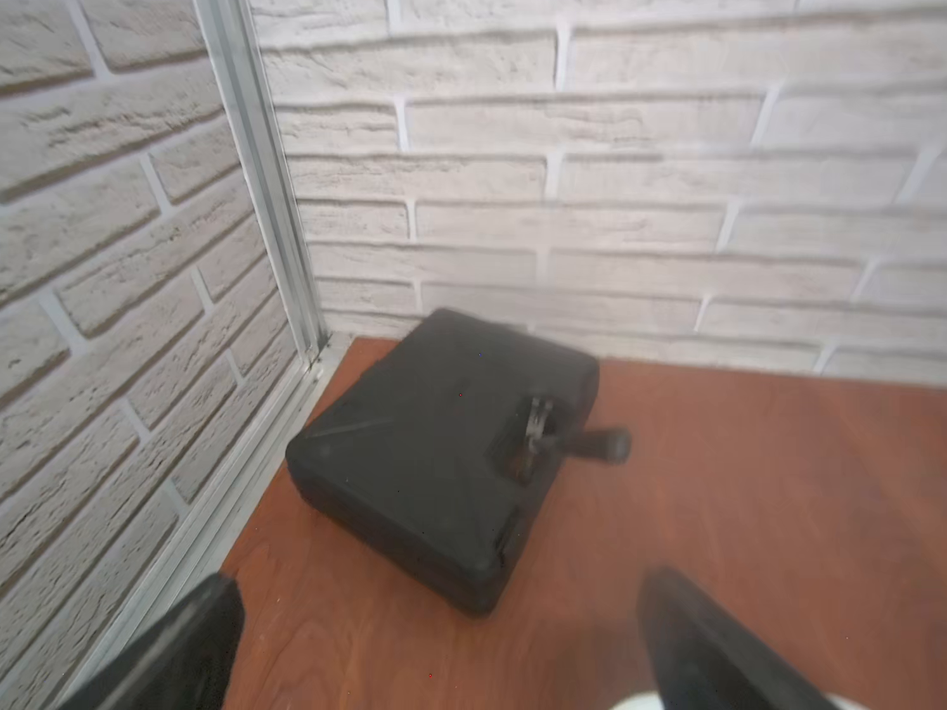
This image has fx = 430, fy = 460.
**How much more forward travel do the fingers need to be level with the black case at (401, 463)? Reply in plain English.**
Along the gripper's pointing direction, the black case at (401, 463) lies ahead of the fingertips by 17.6 cm.

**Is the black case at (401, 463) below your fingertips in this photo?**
No.

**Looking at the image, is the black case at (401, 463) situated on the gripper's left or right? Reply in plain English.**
Compared with the jaws, the black case at (401, 463) is off to the left.

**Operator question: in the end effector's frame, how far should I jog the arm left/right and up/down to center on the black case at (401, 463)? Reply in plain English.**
The sideways and vertical offset from the gripper's axis to the black case at (401, 463) is 3.2 cm to the left and 12.6 cm down.

